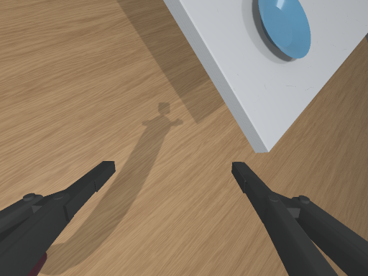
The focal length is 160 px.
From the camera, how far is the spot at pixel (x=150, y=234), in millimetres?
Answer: 1011 mm
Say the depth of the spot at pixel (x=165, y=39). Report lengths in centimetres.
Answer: 123 cm
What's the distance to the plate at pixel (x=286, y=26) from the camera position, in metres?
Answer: 0.32 m
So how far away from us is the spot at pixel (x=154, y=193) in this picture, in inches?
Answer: 41 in
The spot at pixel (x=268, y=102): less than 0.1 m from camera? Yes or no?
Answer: no
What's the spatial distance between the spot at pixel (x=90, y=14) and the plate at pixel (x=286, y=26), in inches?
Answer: 47 in
